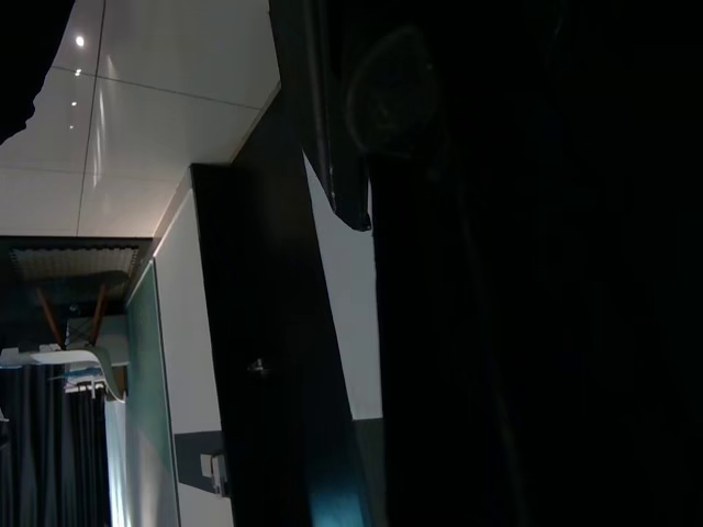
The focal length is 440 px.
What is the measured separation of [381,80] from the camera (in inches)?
3.24

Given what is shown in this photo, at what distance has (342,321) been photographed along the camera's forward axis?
86.6cm

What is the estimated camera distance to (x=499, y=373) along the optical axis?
5.7 cm

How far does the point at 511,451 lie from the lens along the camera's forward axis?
0.178 feet

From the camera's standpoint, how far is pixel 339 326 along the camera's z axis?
0.873 meters

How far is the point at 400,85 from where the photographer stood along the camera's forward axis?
0.079 meters

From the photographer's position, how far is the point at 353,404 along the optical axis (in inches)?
33.77

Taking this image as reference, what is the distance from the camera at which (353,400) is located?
0.856 metres

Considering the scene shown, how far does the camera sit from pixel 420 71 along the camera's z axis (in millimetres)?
73
